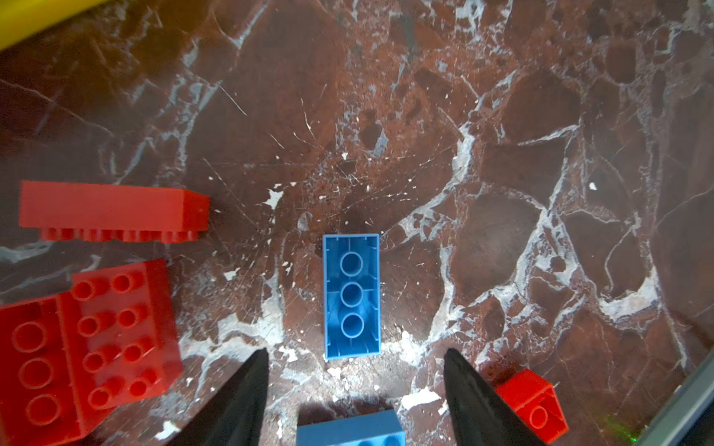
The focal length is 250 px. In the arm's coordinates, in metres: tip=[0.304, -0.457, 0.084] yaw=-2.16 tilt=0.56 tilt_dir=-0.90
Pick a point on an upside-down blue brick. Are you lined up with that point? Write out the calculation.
Upside-down blue brick: pixel (351, 295)
Spot straight below the gripper: (339, 322)
Offset right in the image ≈ 0.006 m
Offset up in the image ≈ 0.014 m
Image right, in the arm's axes = (cos(yaw), sin(yaw)) = (cos(-2.16), sin(-2.16)) = (-0.556, -0.831)
Image up, in the arm's axes = (-sin(yaw), cos(yaw)) = (0.831, -0.556)
Move = offset right × image right + offset up × image up = 0.006 × (-0.556, -0.831) + 0.014 × (0.831, -0.556) = (0.008, -0.013) m
Goal = tip + move = (0.304, -0.457) + (0.008, -0.013) = (0.312, -0.470) m
Distance to move = √(0.008² + (-0.013)²) = 0.015 m
Lined up (within 0.02 m)? 0.015 < 0.02, so yes
